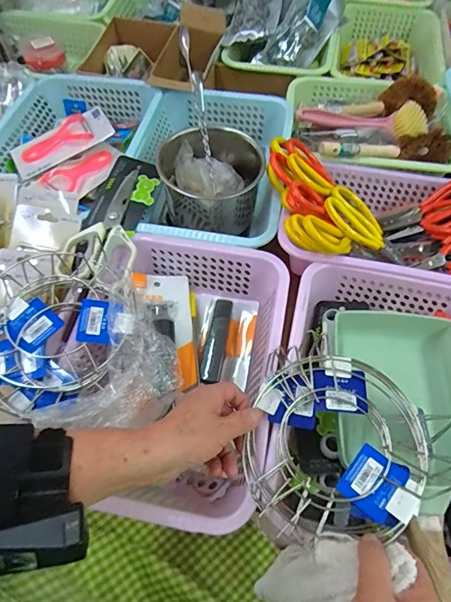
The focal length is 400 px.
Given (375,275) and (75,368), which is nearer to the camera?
(75,368)

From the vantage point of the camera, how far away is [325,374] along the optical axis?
43.5cm

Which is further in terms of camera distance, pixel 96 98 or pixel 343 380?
pixel 96 98

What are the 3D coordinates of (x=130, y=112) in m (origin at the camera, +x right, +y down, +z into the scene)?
(-0.184, -0.367, 0.789)

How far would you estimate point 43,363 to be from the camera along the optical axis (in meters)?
0.445

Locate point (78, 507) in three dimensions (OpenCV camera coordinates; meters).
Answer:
(-0.105, 0.148, 0.290)

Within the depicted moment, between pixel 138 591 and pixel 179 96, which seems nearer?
pixel 138 591

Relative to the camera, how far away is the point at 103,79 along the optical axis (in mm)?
768

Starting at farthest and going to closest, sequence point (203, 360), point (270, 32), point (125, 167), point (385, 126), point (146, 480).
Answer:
1. point (270, 32)
2. point (385, 126)
3. point (125, 167)
4. point (203, 360)
5. point (146, 480)

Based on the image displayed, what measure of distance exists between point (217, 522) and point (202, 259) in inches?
12.91

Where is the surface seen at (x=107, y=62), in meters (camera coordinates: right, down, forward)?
(-0.251, -0.505, 0.857)

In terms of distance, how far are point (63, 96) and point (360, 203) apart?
590 millimetres

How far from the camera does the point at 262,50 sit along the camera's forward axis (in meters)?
0.842

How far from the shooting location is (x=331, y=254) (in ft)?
1.792

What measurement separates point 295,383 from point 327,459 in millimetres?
98

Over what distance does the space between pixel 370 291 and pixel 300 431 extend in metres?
0.223

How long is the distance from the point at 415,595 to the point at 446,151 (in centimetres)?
63.6

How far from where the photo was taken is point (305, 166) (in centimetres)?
60.3

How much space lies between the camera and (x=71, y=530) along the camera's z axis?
27.8 centimetres

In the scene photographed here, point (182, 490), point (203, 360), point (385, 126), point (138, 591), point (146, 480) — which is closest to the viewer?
point (146, 480)

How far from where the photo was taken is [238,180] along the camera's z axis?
0.634 m

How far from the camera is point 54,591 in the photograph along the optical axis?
0.337m

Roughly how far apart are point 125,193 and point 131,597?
50.3 centimetres
